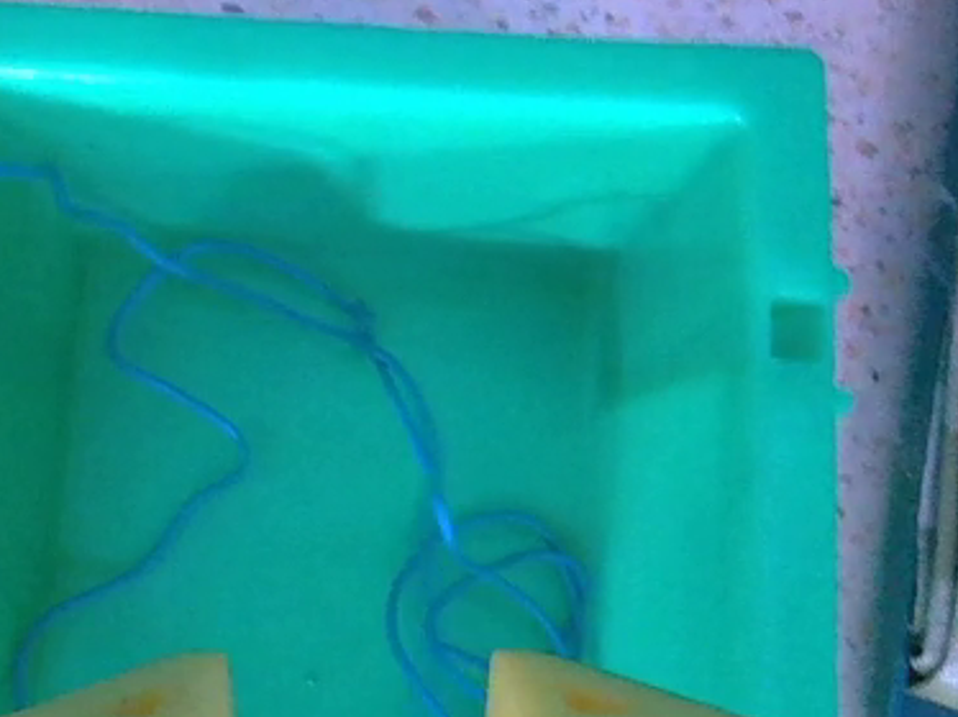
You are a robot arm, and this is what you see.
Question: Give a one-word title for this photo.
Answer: Tangle

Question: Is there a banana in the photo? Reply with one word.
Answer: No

Question: Estimate the camera's range to the green bin @ (290,52). Answer in centimeters.
Answer: By my estimate, the green bin @ (290,52) is 12.0 cm from the camera.

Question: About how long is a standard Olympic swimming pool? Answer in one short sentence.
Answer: An Olympic swimming pool is 50 metres long.

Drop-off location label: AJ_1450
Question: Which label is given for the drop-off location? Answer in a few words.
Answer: The label is AJ_1450.

Question: Please check if the fingers are aligned to the green bin @ (290,52) within 2.3 cm. (Y/N)
Answer: N.

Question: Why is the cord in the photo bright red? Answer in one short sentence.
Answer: The cord isn't red; it's blue.

